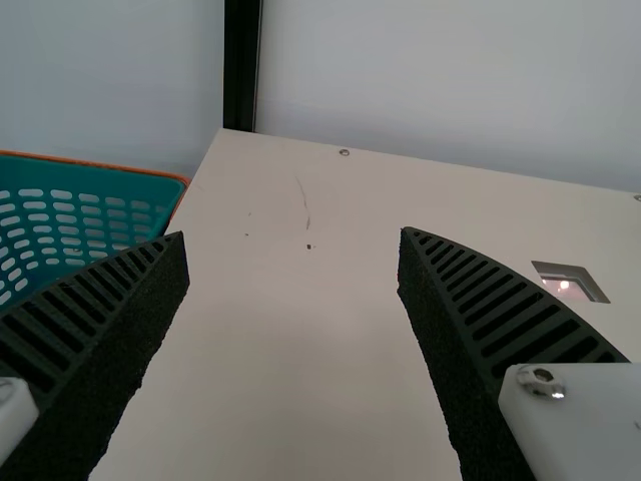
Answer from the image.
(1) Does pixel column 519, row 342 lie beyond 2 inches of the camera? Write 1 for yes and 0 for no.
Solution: 1
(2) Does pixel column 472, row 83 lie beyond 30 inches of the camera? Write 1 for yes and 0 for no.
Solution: 0
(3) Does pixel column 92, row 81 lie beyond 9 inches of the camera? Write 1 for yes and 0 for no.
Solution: 1
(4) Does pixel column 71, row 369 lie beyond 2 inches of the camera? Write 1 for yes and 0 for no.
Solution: 1
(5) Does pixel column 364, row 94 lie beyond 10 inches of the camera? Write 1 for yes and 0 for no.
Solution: 1
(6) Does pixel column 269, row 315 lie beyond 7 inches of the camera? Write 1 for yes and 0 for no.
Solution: 1
